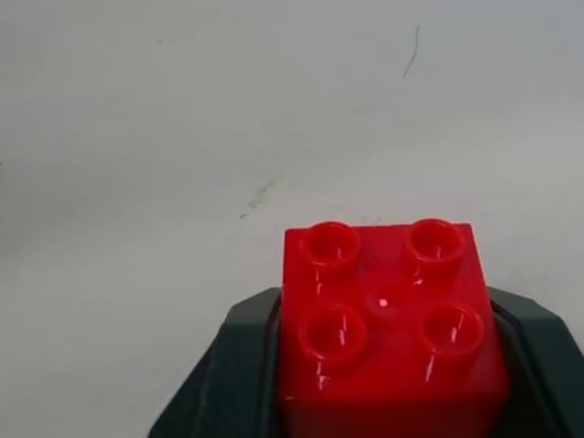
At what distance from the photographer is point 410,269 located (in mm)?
79

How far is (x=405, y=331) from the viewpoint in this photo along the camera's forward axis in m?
0.074

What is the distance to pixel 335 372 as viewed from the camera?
0.227 ft

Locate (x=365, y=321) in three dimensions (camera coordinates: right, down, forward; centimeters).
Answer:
(1.0, 1.4, 7.5)

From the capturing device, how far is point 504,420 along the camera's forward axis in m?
0.070

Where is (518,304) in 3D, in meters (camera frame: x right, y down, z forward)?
(0.033, 0.012, 0.078)

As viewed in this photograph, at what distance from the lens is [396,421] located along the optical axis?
72mm

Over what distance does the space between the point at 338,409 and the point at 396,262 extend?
0.079ft

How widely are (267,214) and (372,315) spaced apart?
66mm

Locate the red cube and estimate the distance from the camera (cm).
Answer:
(389, 348), 7.2 cm

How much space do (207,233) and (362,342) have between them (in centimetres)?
7.2

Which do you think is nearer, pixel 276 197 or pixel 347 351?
pixel 347 351

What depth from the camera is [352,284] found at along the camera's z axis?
0.262 ft

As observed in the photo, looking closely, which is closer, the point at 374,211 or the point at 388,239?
the point at 388,239

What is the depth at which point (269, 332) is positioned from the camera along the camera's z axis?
7.4 centimetres

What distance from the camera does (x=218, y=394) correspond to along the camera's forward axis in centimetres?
6.3
